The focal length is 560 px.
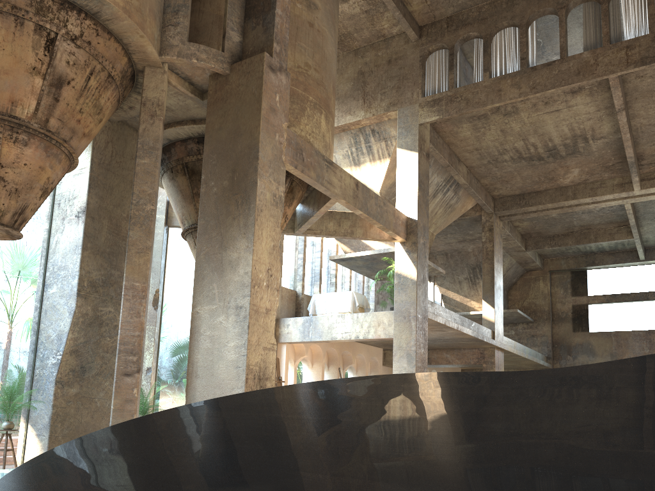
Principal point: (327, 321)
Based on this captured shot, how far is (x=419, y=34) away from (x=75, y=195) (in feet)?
33.0

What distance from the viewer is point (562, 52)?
12.7 m

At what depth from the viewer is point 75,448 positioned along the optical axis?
936mm

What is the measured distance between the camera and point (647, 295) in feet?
85.1

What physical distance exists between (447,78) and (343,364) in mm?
9647

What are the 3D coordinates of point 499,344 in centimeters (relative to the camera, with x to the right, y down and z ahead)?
(602, 82, 1971)

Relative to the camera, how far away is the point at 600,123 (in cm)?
1515

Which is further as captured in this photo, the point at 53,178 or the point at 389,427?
the point at 53,178

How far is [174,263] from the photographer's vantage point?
5405cm

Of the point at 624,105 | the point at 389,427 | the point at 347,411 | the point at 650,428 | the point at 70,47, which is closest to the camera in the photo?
the point at 650,428

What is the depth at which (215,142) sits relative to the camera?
831 cm

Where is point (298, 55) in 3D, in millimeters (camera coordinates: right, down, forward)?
(-552, -5039, 10661)

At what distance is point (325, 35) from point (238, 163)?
5.06 m

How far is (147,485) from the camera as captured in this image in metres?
0.69

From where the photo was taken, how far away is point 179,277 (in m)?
55.6

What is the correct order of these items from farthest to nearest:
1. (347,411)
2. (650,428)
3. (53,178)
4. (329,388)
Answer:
(53,178), (329,388), (347,411), (650,428)

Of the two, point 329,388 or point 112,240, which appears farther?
point 112,240

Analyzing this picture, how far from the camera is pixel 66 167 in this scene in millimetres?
8024

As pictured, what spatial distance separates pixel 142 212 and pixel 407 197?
8.02m

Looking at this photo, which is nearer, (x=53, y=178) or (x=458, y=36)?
(x=53, y=178)

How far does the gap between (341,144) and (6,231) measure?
10.7m

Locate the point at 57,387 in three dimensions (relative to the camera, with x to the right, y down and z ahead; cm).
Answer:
(-442, 107, 919)

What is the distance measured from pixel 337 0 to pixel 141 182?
23.3 ft
